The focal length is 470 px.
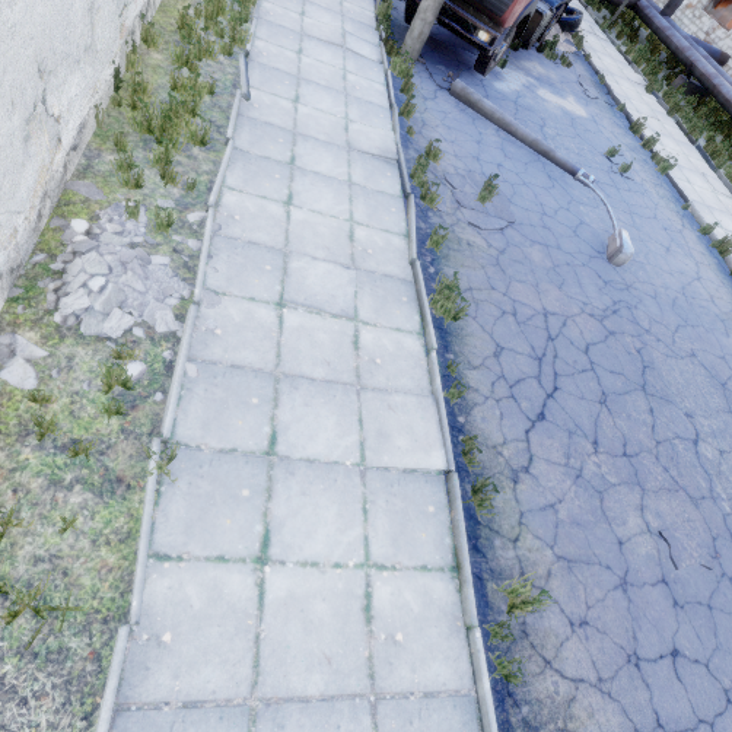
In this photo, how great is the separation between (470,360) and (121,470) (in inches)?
178

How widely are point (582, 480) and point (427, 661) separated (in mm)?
3147

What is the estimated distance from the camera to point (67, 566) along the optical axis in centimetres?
364

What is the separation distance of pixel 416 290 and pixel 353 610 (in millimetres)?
4341

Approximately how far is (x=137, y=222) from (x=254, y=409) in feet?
9.48

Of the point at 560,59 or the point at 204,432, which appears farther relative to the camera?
the point at 560,59

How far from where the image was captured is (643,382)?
7869mm

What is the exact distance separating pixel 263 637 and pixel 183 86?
7860 mm

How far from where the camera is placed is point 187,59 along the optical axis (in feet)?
25.3

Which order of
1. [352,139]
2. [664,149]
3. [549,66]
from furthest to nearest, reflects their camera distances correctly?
[549,66] > [664,149] > [352,139]

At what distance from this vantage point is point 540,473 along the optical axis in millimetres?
6002

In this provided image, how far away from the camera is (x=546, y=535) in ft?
18.2

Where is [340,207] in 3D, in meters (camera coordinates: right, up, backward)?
(-0.42, 2.53, -7.34)

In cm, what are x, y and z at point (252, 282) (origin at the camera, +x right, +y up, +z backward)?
(-146, 108, -586)

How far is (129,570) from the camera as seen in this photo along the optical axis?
3781 millimetres

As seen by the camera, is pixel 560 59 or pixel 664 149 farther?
pixel 560 59

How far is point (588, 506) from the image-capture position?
6008 millimetres

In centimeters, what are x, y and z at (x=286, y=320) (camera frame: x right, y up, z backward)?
(-100, 58, -575)

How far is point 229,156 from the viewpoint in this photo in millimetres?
6815

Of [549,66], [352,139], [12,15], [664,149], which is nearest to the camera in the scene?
[12,15]

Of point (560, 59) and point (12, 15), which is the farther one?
point (560, 59)

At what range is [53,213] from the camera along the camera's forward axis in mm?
5262

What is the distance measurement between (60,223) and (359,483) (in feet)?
14.9
